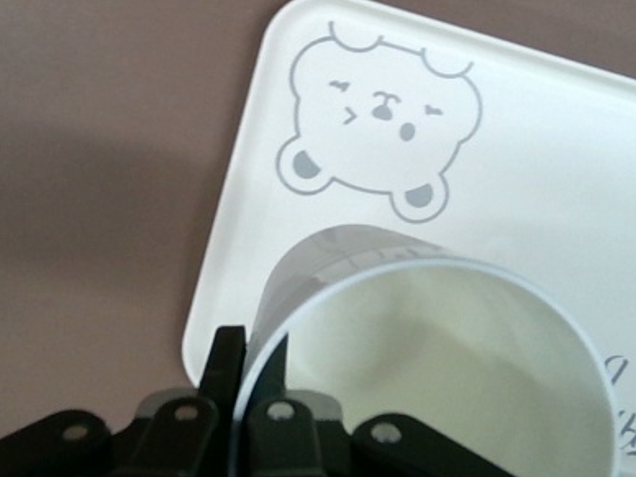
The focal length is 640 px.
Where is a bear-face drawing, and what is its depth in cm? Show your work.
Location: (387, 113)
Opposite edges: (296, 103), (459, 145)
Size in the image = √((459 − 296)² + (145 − 103)²) = 168 px
Physical size ≈ 8.9 cm
Depth = focal length × physical size / size in the image = 640 × 8.9 / 168 = 33.9 cm
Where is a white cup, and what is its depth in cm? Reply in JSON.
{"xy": [394, 323], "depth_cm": 20.0}
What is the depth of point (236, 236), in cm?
33.1
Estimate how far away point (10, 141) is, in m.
0.322
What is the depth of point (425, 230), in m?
0.338
